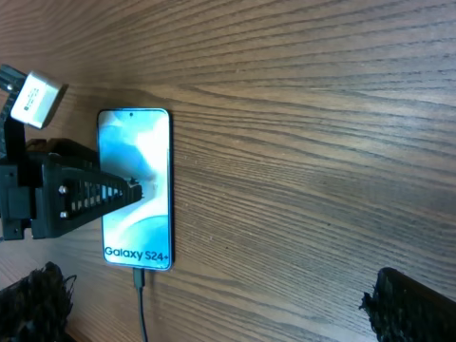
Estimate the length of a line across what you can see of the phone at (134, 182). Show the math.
Physical span ~ 15.9 cm
Opposite edges: (134, 108), (136, 267)
Apparent span = sqrt((136 - 134)**2 + (267 - 108)**2) = 159 px
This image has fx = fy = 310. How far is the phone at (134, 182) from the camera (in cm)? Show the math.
Distance from the camera = focal length * physical span / apparent span = 310 * 15.9 / 159 = 31.0 cm
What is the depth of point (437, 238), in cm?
18.0
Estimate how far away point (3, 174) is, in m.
0.217
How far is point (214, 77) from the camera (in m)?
0.257
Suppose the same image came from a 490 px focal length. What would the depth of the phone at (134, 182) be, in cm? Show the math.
Distance from the camera = focal length * physical span / apparent span = 490 * 15.9 / 159 = 49.0 cm
